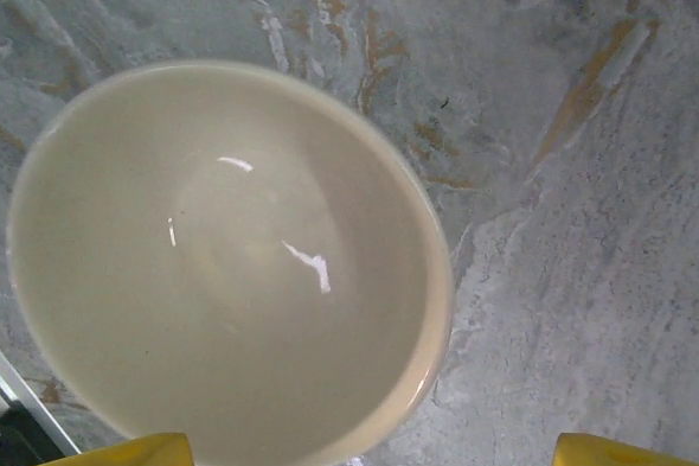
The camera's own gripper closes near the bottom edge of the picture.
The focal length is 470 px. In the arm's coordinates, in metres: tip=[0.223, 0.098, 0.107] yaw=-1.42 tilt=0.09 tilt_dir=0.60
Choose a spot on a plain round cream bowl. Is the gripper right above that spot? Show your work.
Plain round cream bowl: at (229, 251)
Where the gripper would land: (378, 338)
Gap right in the image ~ -0.054 m
Gap up in the image ~ 0.019 m
Image right, in the arm's axes = (cos(yaw), sin(yaw)) = (cos(-1.42), sin(-1.42)) = (0.150, -0.989)
Image up, in the arm's axes = (-sin(yaw), cos(yaw)) = (0.989, 0.150)
Move = gap right * image right + gap up * image up = -0.054 * (0.150, -0.989) + 0.019 * (0.989, 0.150) = (0.011, 0.056) m
Goal = tip + move = (0.223, 0.098) + (0.011, 0.056) = (0.234, 0.154) m
Length of the move = sqrt(0.011**2 + 0.056**2) = 0.057 m
Lined up (within 0.02 m)? 0.057 >= 0.02, so no
